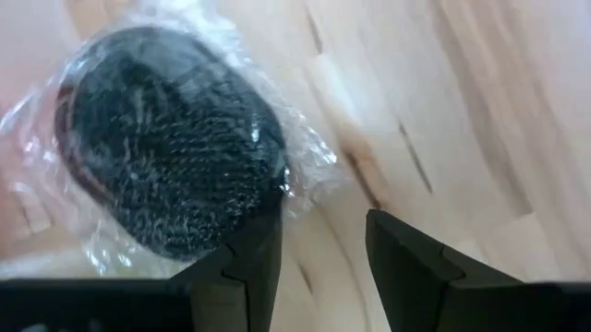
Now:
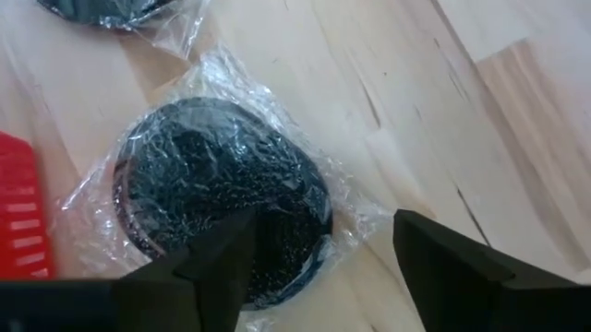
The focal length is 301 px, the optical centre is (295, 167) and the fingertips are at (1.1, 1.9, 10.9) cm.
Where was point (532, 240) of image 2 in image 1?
[475, 183]
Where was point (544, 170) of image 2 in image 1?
[495, 106]
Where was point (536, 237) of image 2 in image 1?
[479, 180]
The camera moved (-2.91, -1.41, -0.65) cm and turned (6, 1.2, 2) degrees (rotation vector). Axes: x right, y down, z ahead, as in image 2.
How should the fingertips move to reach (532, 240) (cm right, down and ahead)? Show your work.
In image 1: (475, 183)
Lens distortion: small
Corrected for the turn = (475, 183) rotated by (-6, -1.2, -2) degrees = (469, 208)
Disparity in x = 469 - 532 = -63 px
Pixels from centre = 469 - 295 = 174 px
Depth = (focal length · move right - pixels from centre · move ahead) / disparity = (301 · (-2.91) - 174 · (-0.65)) / (-63) = (-875.91 - (-113.1)) / (-63) = -762.81 / (-63) = 12.1 cm
Right of the camera ≈ 9.7 cm
Down from the camera ≈ 3.0 cm
Offset = (right, down, depth) - fingertips = (9.7, 3.0, 12.1) - (1.1, 1.9, 10.9) = (8.6, 1.1, 1.2) cm
Between the fingers? no
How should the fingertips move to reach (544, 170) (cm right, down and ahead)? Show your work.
In image 1: (495, 106)
Lens distortion: small
Corrected for the turn = (495, 106) rotated by (-6, -1.2, -2) degrees = (481, 132)
Disparity in x = 481 - 544 = -63 px
Pixels from centre = 481 - 295 = 186 px
Depth = (focal length · move right - pixels from centre · move ahead) / disparity = (301 · (-2.91) - 186 · (-0.65)) / (-63) = (-875.91 - (-120.9)) / (-63) = -755.01 / (-63) = 12.0 cm
Right of the camera ≈ 10.1 cm
Down from the camera ≈ 0.1 cm
Offset = (right, down, depth) - fingertips = (10.1, 0.1, 12.0) - (1.1, 1.9, 10.9) = (9.0, -1.8, 1.1) cm
Between the fingers? no
